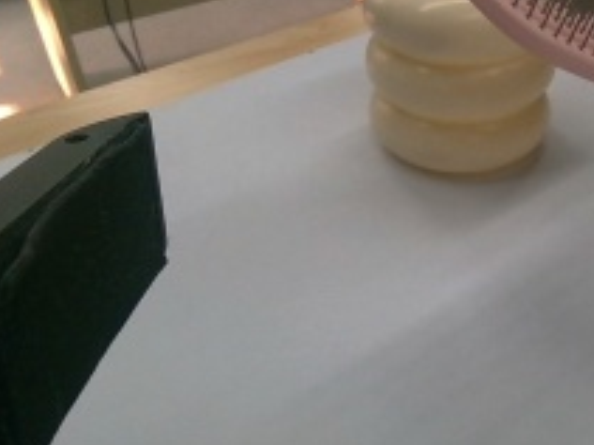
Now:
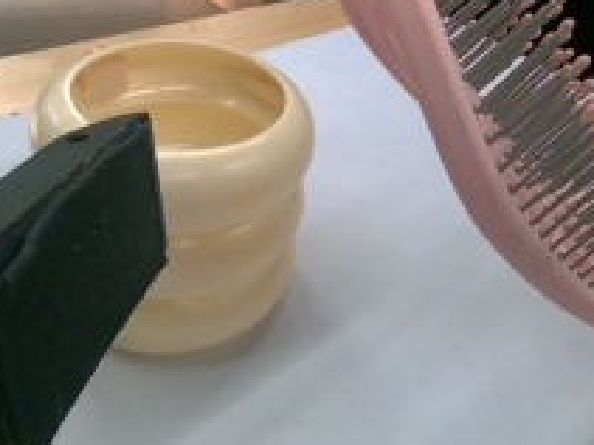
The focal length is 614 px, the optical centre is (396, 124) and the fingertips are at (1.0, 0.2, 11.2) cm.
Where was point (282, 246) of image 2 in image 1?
[538, 93]
